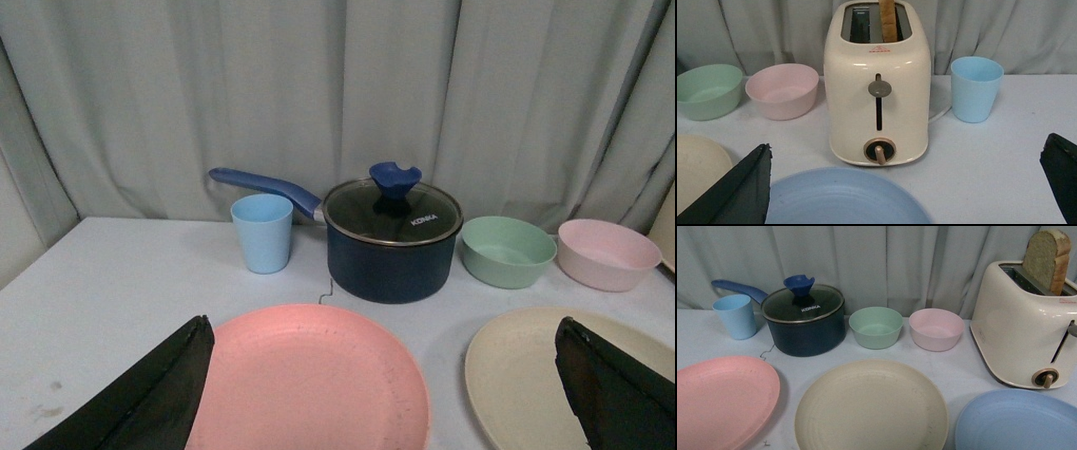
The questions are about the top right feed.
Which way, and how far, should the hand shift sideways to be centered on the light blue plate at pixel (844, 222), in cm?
Left: 3.2 centimetres
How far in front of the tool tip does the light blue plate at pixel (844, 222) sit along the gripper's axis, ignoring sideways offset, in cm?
Roughly 15.2 centimetres
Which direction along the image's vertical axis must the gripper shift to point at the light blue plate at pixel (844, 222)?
Down
